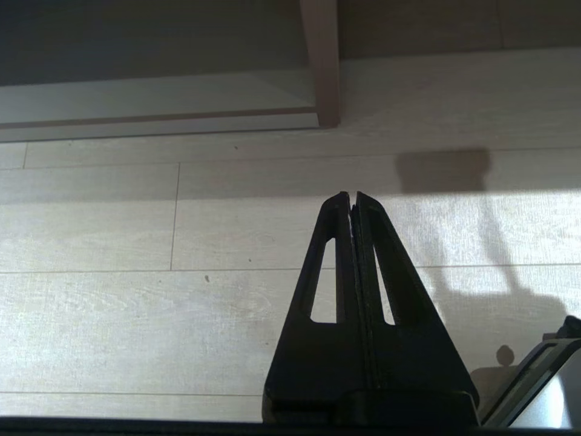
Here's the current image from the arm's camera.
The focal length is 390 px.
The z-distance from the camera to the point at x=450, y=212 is 63 centimeters.
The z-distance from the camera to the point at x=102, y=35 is 72 centimeters.
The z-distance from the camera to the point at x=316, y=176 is 68 centimeters.
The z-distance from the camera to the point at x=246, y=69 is 66 centimeters.
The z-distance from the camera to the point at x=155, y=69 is 69 centimeters.
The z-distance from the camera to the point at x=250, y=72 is 66 centimeters.
